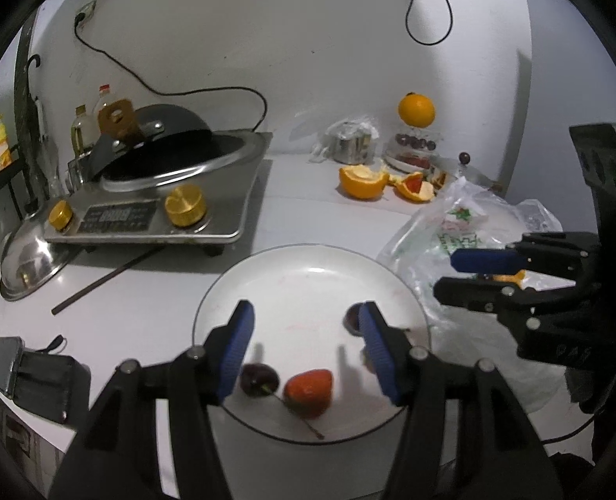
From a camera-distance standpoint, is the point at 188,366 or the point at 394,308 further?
the point at 394,308

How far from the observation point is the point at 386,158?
603mm

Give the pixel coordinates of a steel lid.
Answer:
(26, 256)

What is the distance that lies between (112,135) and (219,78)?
495 millimetres

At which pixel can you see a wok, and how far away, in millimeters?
[177,120], 343 millimeters

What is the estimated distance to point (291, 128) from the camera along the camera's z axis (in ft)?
1.94

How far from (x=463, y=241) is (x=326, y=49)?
565mm

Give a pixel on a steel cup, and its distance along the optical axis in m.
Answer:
[352,144], 0.541 m

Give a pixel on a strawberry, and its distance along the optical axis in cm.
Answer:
(308, 391), 12.5 cm

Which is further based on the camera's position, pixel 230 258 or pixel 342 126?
pixel 342 126

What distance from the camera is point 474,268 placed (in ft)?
0.47

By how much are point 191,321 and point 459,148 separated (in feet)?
3.01

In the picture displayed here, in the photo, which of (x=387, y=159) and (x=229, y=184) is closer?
(x=229, y=184)

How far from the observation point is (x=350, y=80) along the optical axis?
0.53 m

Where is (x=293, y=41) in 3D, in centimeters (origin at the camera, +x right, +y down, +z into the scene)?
(-3.4, -53.3, 44.0)

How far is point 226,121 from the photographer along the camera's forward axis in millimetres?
549

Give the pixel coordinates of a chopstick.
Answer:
[107, 277]

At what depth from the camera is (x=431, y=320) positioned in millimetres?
198

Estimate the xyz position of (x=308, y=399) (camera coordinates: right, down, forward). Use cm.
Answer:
(0.1, 8.8, 12.1)

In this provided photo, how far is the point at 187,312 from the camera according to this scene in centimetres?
20.7

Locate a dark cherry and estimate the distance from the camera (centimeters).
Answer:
[257, 379], 13.6 centimeters

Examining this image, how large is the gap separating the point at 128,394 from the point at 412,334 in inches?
7.63

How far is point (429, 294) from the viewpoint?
23.9 cm
